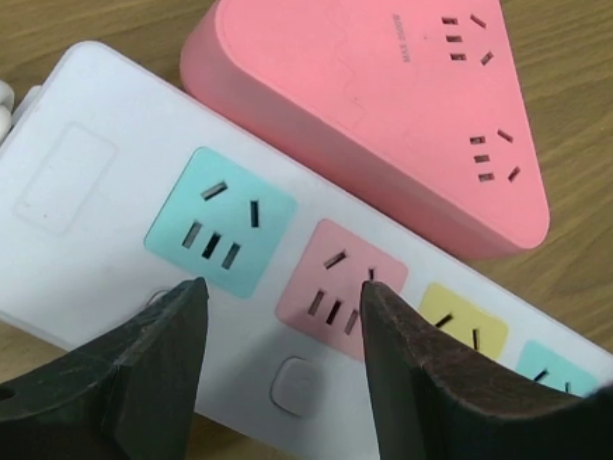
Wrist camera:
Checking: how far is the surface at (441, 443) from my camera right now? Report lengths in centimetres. ~6.6 cm.
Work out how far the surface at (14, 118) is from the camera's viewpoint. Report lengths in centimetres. ~15.8 cm.
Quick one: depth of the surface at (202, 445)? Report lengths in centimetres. ~17.7 cm.
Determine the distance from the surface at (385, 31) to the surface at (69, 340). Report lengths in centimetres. ~12.4 cm.
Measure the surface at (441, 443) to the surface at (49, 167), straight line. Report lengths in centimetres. ~11.6 cm.
